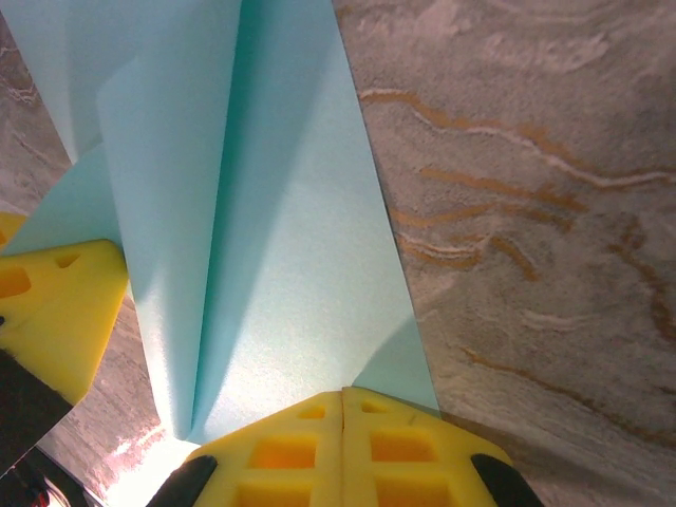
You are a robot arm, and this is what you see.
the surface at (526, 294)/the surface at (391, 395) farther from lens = the surface at (391, 395)
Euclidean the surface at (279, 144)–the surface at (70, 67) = 2.8 inches
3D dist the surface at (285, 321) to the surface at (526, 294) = 2.1 inches
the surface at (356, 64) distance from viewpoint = 2.5 inches
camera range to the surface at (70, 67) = 4.1 inches
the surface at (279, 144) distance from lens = 3.0 inches
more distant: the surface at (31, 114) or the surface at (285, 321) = the surface at (31, 114)
